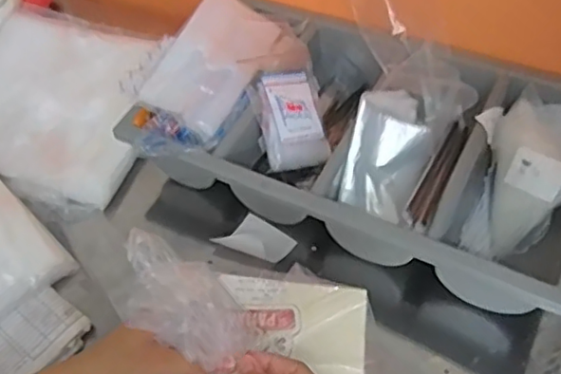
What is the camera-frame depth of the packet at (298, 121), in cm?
71.0
